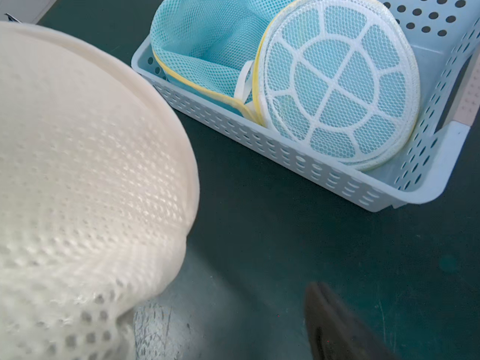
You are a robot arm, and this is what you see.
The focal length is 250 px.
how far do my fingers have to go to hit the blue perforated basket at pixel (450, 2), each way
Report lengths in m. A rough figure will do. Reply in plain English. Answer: The move is 0.24 meters right, 0.10 meters up and 0.23 meters forward.
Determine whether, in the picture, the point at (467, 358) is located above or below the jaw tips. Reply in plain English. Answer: The point at (467, 358) appears below the jaw tips in the picture.
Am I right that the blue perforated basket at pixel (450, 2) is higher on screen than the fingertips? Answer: Yes.
